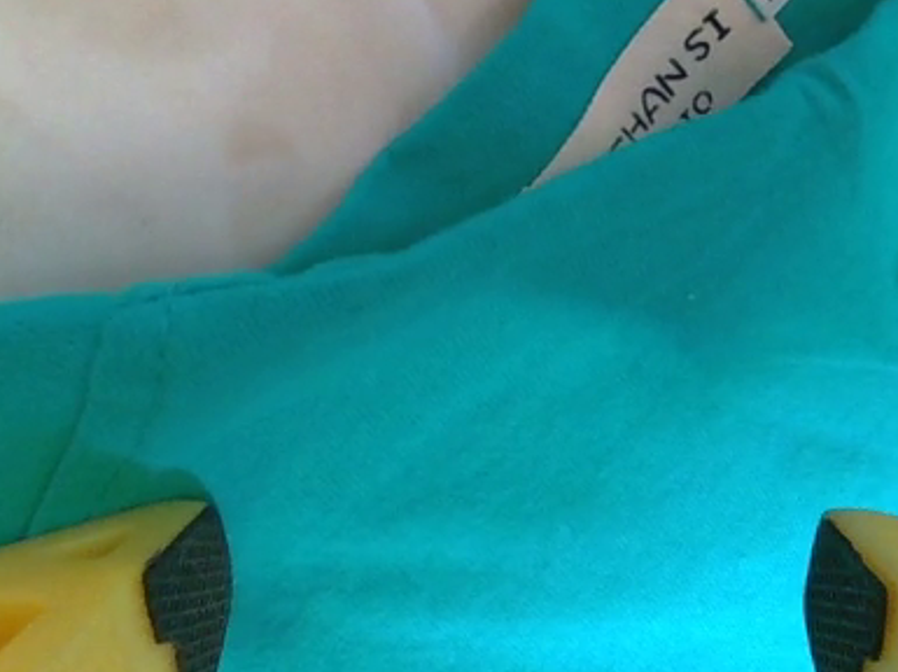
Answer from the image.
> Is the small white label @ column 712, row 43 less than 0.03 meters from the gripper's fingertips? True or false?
false
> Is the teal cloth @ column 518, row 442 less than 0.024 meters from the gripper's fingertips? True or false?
true
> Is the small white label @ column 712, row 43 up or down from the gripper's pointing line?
up
